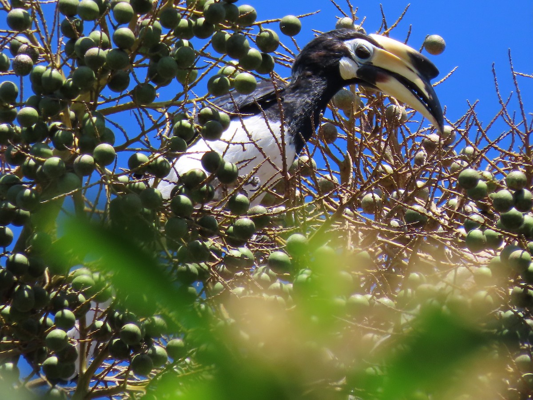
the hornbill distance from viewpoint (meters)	1.28
